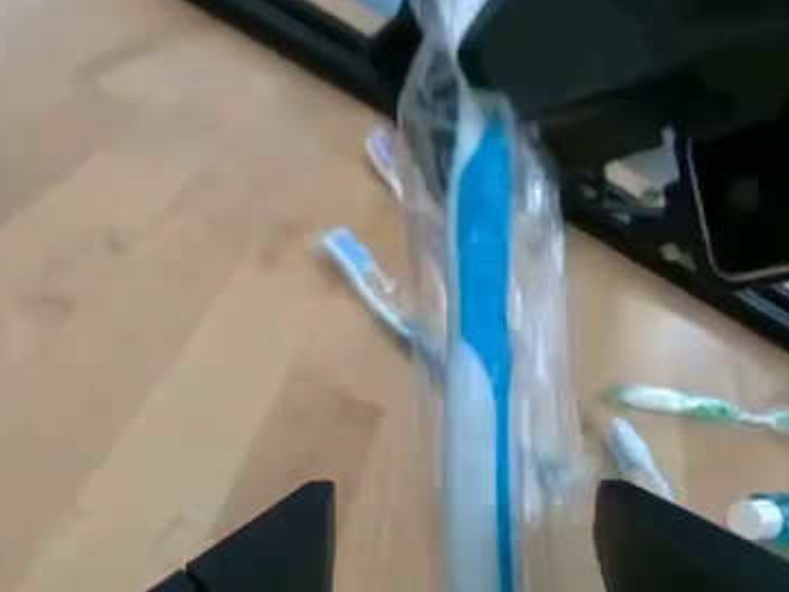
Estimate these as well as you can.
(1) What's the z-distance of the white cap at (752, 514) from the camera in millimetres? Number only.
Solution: 397
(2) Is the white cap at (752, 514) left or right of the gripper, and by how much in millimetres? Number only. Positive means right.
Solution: +190
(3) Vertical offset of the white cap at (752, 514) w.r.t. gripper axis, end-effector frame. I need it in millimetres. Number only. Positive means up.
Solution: -151
